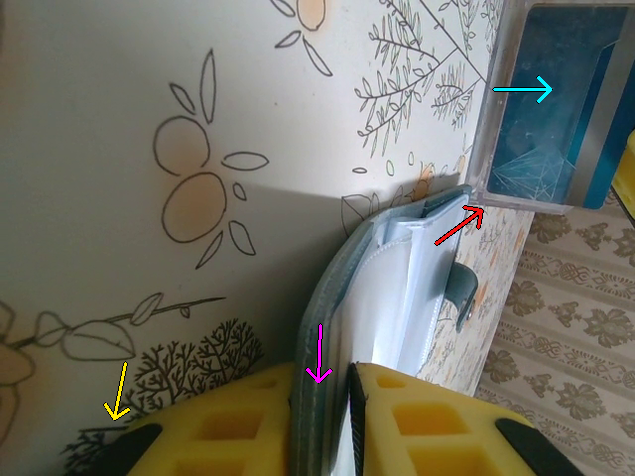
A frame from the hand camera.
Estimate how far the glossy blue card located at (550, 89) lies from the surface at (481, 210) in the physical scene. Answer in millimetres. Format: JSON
{"estimate_mm": 89}
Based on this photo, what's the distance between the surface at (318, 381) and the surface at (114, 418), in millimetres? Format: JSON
{"estimate_mm": 35}
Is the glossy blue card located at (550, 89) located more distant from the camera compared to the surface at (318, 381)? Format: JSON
{"estimate": true}
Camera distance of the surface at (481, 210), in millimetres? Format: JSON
{"estimate_mm": 256}
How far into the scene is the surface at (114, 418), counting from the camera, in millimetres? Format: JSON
{"estimate_mm": 61}
